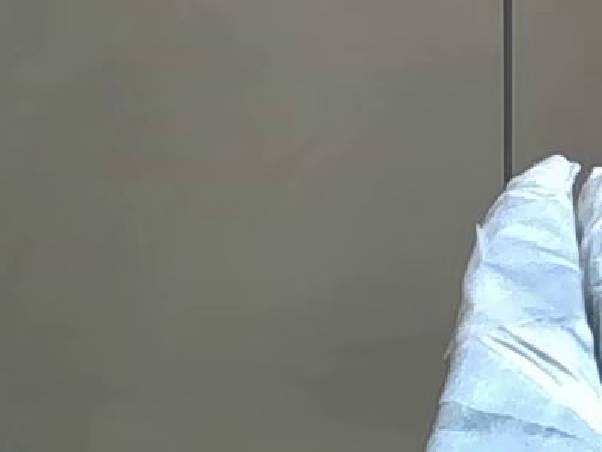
Operator: Give me the direct distance from the surface at (381, 205) to the cabinet doors seen at (276, 74). Measure in centimetres. Spell it out.
Robot: twelve centimetres
Operator: need distance the surface at (441, 195) to the surface at (348, 35)
Measure in centimetres. Spell it out.
Robot: thirteen centimetres
Operator: Compared with the surface at (101, 321), is the cabinet doors seen at (276, 74) farther from the camera? Yes or no?
Robot: no
